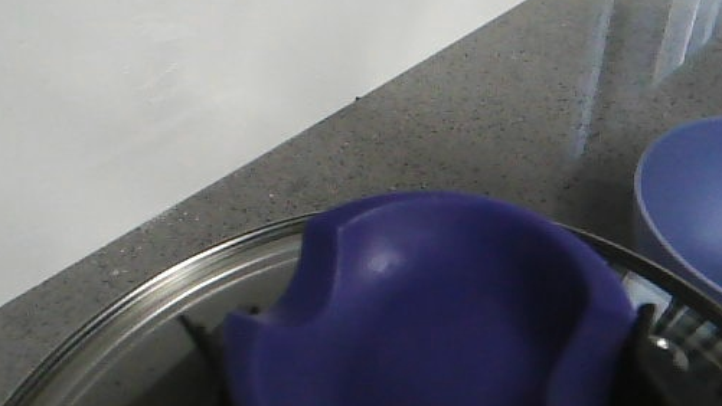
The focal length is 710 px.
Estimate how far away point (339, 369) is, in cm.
10.7
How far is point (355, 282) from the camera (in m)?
0.118
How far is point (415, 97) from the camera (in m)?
0.514
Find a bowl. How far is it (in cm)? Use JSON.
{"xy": [428, 369], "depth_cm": 10.8}
